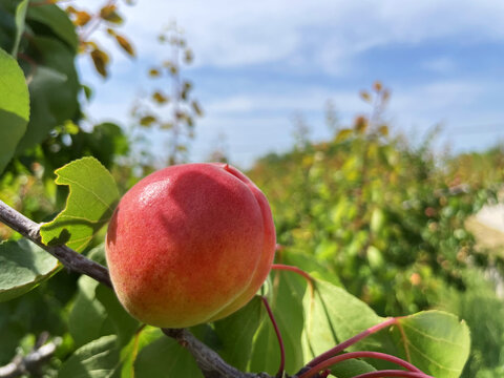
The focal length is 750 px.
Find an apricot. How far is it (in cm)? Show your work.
Pixel: (189, 245)
Opposite edges: (120, 299), (258, 190)
Apparent size = sqrt((258 - 120)**2 + (299 - 190)**2) = 176 px
Actual size ~ 4.8 cm
Depth = focal length * actual size / apparent size = 750 * 4.8 / 176 = 20.5 cm
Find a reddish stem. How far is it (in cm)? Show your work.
Pixel: (351, 341)
Opposite edges: (307, 365), (398, 318)
Apparent size = sqrt((398 - 307)**2 + (365 - 318)**2) = 102 px
Actual size ~ 3.1 cm
Depth = focal length * actual size / apparent size = 750 * 3.1 / 102 = 22.8 cm
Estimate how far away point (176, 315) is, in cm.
20.4
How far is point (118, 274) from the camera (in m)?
0.207
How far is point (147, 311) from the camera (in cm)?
20.5
